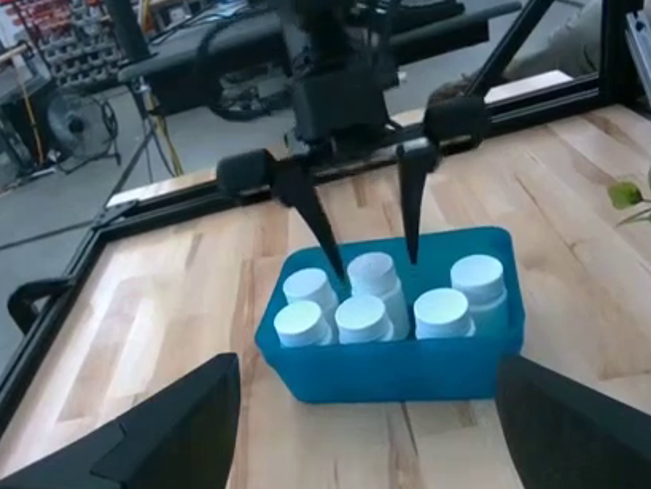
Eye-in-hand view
- If a conveyor moved the white ribbed cap near 475,273 sideways until it reached the gripper, would it carry the white ribbed cap near 475,273 right or left in the camera image?
= left
- Were the photo reflected across its vertical midline, where would the white ribbed cap near 475,273 end up, right or left?
= left
